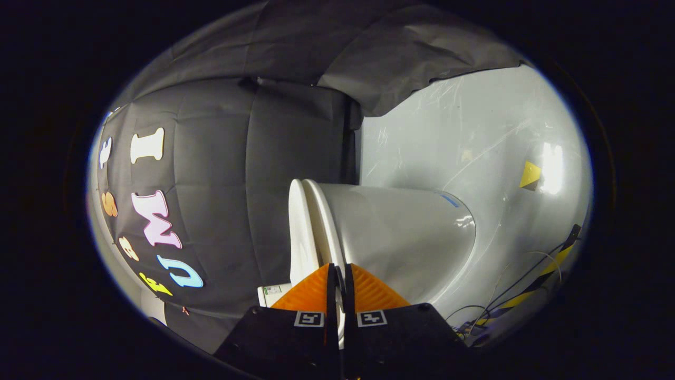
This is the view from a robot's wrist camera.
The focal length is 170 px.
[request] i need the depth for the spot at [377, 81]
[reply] 48.6 centimetres, roughly.
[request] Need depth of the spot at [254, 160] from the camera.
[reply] That's 61.1 centimetres.
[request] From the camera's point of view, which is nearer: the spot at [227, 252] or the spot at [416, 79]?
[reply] The nearer one is the spot at [416, 79].
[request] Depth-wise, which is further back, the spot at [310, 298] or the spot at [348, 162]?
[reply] The spot at [348, 162] is farther.
